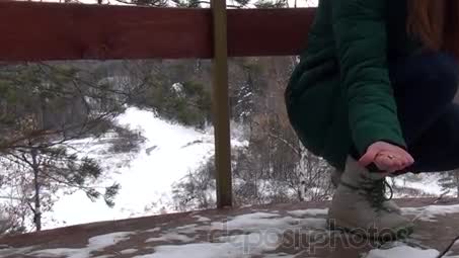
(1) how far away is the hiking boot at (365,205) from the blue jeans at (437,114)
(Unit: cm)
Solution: It comes to 33.7 cm.
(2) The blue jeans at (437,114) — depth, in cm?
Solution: It's roughly 298.7 cm from the lens.
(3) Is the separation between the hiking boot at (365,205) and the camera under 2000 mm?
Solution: no
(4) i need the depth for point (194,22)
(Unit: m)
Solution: Roughly 3.414 m.
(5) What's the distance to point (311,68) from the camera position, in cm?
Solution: Maybe 303.7 cm.
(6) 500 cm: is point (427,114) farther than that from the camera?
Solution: no
